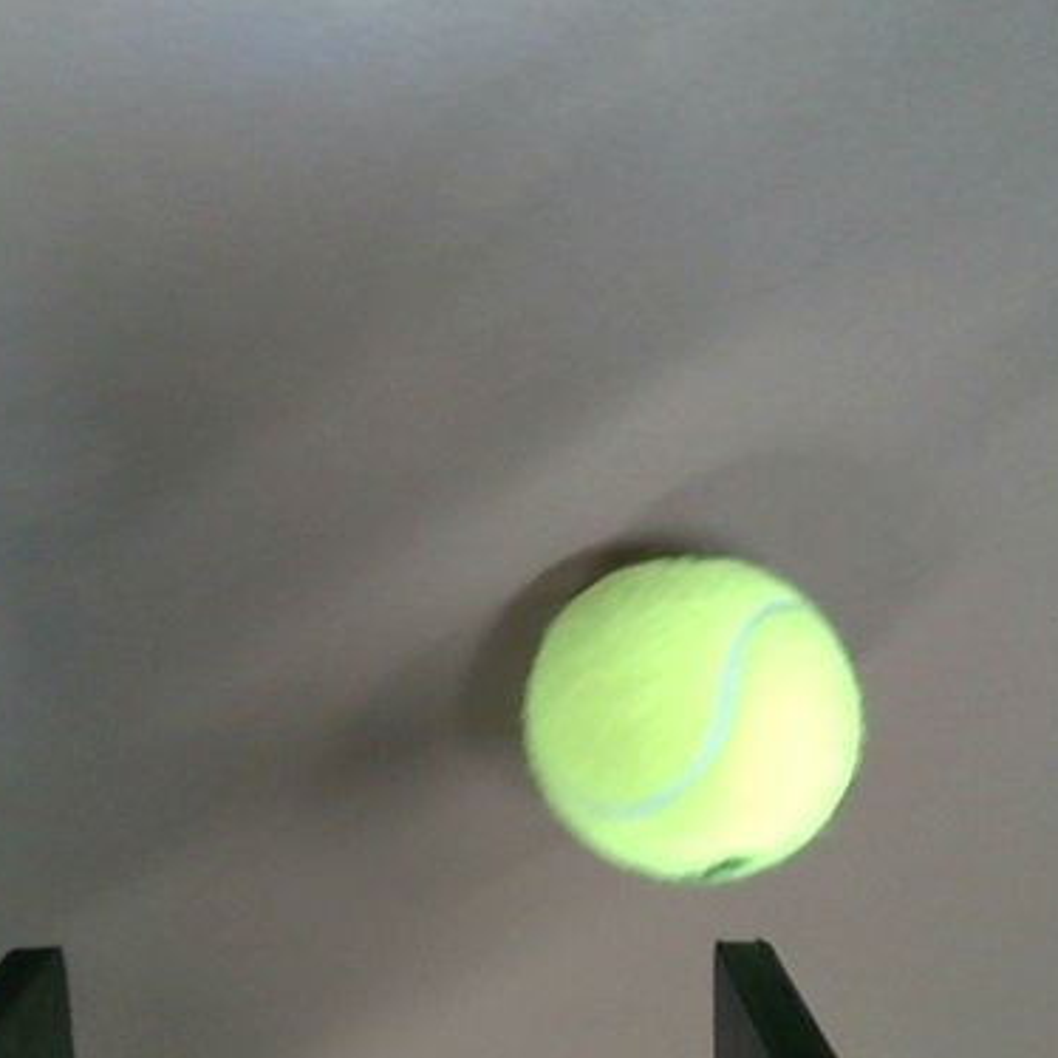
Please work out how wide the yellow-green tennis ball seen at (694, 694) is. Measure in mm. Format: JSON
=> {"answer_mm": 67}
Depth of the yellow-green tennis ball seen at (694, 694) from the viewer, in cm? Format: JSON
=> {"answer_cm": 21}
